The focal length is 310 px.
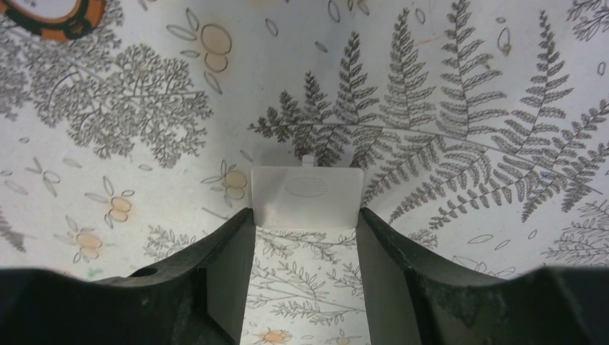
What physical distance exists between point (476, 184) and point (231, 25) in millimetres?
123

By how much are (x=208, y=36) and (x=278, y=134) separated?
44mm

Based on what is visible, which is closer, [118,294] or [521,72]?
[118,294]

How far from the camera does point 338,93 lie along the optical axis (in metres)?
0.120

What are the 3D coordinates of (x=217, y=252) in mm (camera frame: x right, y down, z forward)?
(-26, 22, 90)

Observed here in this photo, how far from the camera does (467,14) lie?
0.104 meters

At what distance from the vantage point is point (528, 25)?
105 millimetres

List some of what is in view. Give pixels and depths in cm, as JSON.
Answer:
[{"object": "small white battery cover", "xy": [304, 196], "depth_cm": 14.3}]

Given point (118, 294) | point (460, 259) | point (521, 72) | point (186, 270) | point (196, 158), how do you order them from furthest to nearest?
point (460, 259)
point (196, 158)
point (521, 72)
point (186, 270)
point (118, 294)

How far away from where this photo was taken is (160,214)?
155 millimetres

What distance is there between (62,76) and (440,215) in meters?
0.173

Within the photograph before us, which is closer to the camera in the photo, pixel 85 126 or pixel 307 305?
pixel 85 126

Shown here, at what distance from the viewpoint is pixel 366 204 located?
15.0cm

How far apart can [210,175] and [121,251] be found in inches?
3.06

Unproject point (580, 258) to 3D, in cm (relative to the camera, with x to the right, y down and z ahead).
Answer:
(15.0, 4.5, 16.9)

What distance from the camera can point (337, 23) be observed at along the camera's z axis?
10.6 cm

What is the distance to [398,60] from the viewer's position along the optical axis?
0.112 metres

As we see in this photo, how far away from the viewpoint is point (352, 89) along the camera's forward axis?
11.9 centimetres
